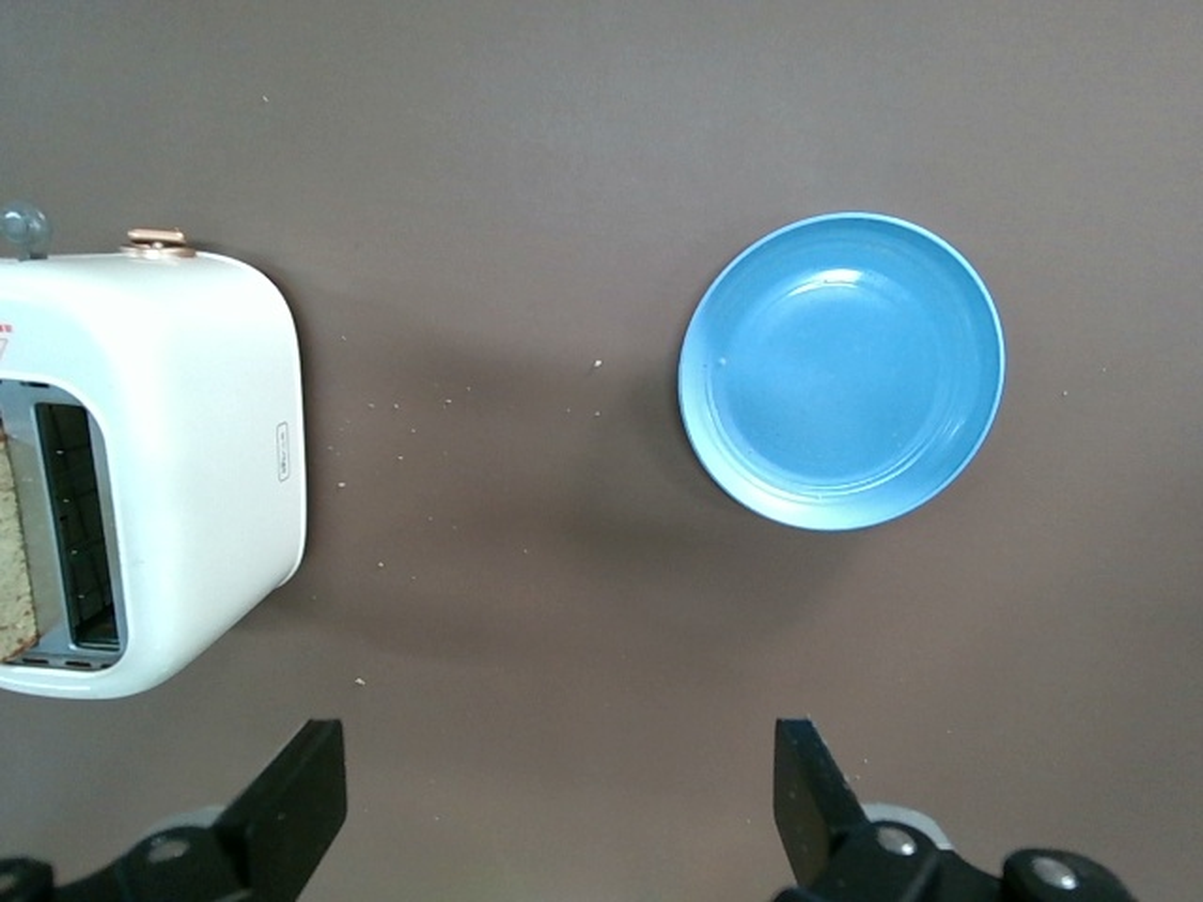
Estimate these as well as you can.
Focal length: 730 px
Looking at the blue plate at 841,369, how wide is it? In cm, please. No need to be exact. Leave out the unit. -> 20
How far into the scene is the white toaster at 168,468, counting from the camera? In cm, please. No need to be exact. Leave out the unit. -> 35
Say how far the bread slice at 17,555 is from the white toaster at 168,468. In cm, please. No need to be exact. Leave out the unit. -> 9
